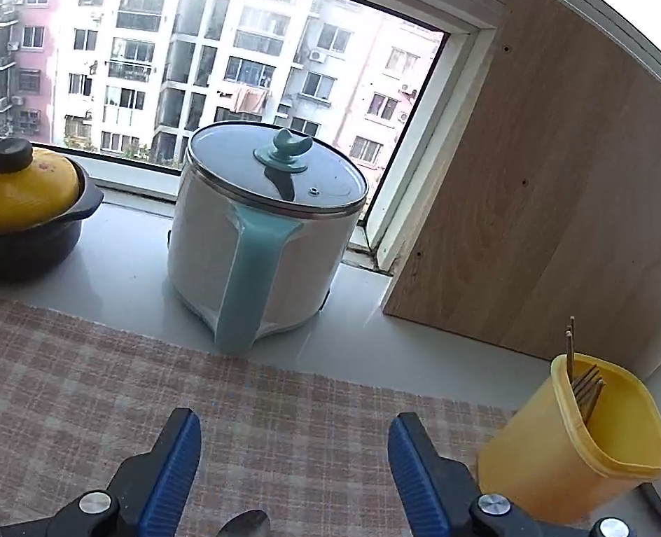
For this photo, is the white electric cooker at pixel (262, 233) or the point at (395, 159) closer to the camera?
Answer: the white electric cooker at pixel (262, 233)
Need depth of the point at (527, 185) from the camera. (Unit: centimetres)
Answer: 43.4 cm
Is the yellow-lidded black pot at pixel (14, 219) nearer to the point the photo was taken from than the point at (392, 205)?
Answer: yes
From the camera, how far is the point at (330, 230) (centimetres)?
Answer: 34.8 cm
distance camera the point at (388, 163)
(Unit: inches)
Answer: 21.4 in
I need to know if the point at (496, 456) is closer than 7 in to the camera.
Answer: no
